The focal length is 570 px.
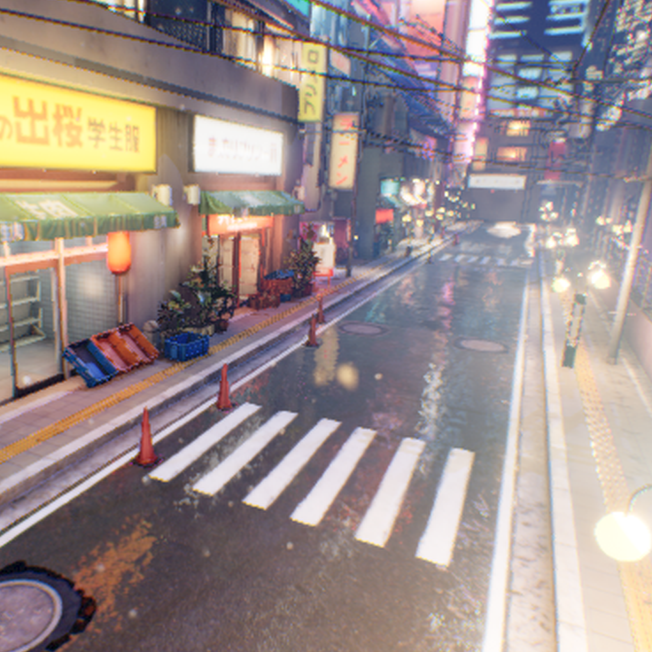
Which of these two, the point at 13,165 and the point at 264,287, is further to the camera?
the point at 264,287

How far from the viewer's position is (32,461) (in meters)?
7.34

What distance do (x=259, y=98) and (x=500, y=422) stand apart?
1095 cm

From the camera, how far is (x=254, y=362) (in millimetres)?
13072

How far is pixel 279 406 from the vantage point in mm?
10646

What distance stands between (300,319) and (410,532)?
395 inches

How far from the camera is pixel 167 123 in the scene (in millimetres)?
12483

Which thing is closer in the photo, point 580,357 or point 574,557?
point 574,557

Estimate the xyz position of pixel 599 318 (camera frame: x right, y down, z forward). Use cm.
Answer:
(844, -22, 1959)

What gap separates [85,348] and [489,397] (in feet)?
26.9

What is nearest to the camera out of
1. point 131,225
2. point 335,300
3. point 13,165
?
point 13,165

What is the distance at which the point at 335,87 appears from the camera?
2747cm

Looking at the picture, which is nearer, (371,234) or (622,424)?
(622,424)

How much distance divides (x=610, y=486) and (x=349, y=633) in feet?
15.5

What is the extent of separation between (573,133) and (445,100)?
76.2 ft

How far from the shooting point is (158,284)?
12983mm

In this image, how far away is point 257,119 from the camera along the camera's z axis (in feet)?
53.1

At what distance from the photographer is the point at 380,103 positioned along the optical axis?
22.3 metres

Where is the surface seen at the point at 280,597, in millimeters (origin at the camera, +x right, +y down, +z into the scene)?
(-490, 2780, 5728)

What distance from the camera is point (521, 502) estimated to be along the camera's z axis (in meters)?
8.13

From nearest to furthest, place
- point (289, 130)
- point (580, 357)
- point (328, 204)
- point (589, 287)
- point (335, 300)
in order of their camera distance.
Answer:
point (580, 357), point (289, 130), point (335, 300), point (589, 287), point (328, 204)

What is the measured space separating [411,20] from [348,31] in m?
23.2

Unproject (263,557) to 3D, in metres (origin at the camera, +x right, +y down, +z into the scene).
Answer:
(-0.74, 2.62, 6.32)
